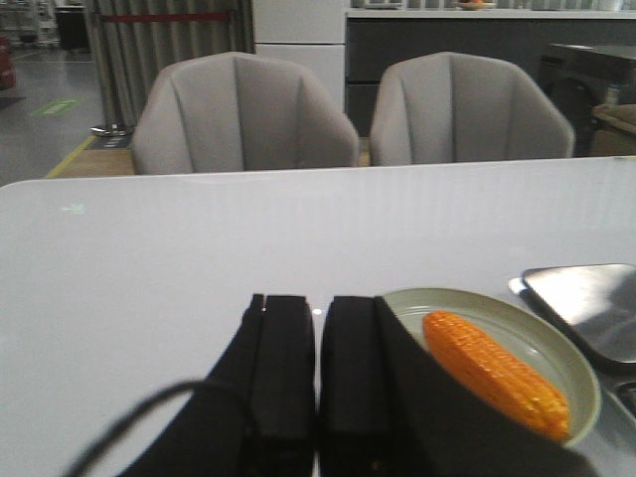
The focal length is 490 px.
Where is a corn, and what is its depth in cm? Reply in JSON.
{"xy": [493, 369], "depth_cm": 35.7}
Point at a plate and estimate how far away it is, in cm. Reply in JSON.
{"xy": [565, 371], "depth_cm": 39.1}
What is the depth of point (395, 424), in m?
0.075
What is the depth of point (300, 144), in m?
1.140
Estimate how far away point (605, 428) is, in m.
0.358
